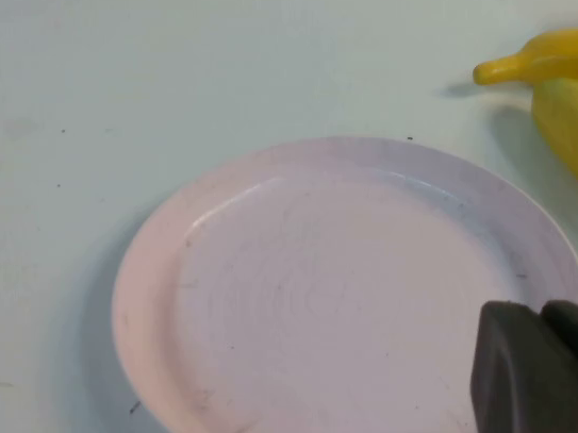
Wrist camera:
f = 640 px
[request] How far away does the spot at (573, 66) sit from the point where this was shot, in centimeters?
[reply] 35.9 cm.
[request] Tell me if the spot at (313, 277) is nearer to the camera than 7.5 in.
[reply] No.
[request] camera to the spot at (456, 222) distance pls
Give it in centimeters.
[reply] 29.7 cm.
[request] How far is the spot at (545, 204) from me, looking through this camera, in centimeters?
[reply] 30.8 cm.
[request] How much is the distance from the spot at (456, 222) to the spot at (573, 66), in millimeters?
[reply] 132 mm.
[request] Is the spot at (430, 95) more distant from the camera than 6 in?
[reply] Yes.
